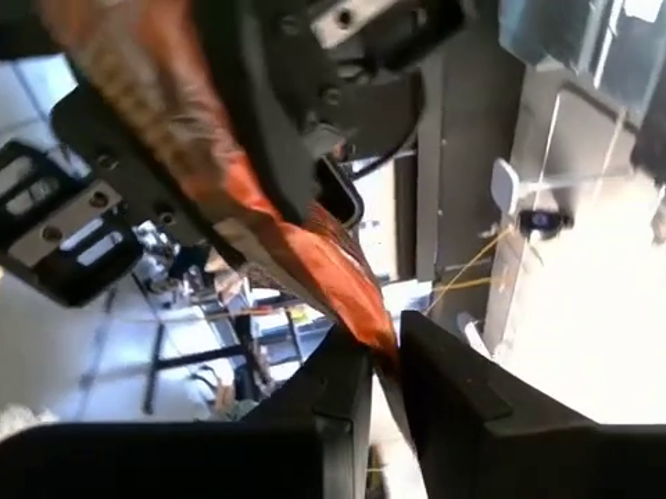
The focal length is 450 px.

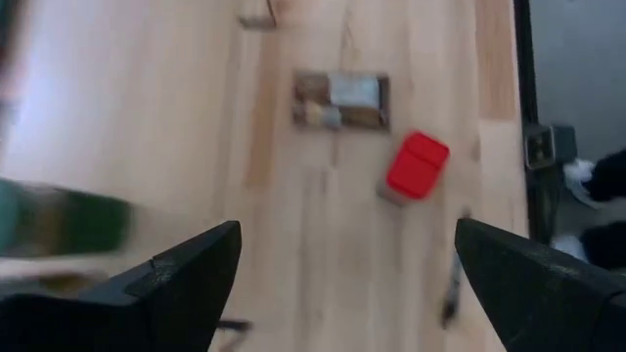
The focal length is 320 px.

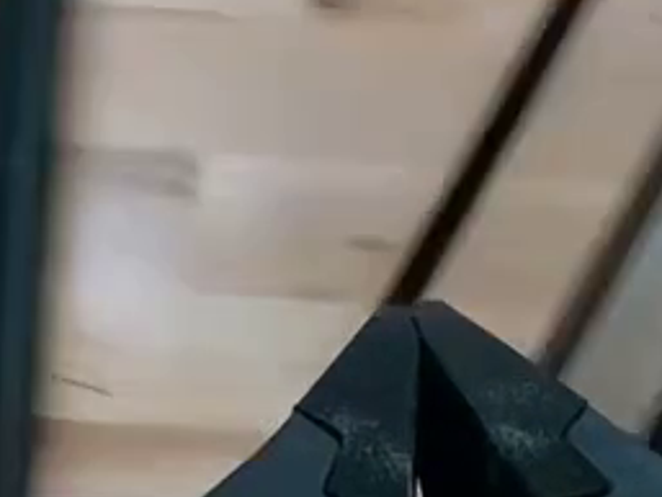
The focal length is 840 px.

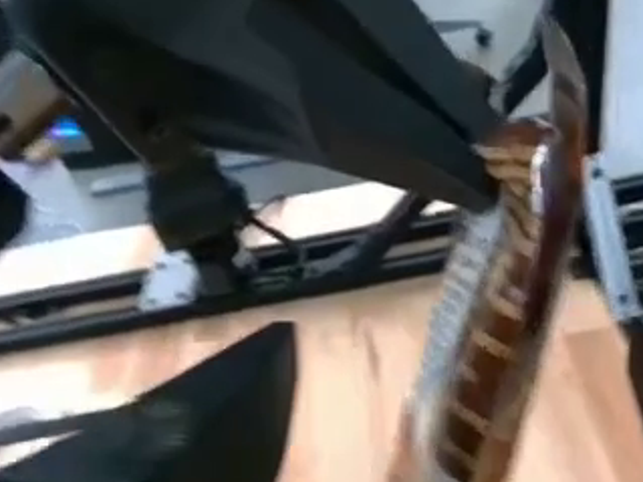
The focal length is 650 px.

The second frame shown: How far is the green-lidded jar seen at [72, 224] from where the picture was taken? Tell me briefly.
Somewhere near 31 cm.

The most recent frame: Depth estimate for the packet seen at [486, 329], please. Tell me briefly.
It's roughly 10 cm from the lens.

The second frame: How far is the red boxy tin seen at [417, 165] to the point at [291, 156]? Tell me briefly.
Roughly 16 cm in a straight line.

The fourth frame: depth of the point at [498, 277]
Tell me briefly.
The point at [498, 277] sits about 10 cm away.

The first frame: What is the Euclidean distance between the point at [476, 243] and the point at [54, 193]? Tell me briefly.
I'd say 384 cm.

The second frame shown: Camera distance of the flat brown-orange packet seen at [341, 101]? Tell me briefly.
Estimated at 41 cm.

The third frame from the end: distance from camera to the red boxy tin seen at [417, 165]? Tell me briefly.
Roughly 32 cm.

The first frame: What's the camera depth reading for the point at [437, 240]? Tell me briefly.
Somewhere near 371 cm.

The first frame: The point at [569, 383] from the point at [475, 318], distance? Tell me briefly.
roughly 125 cm

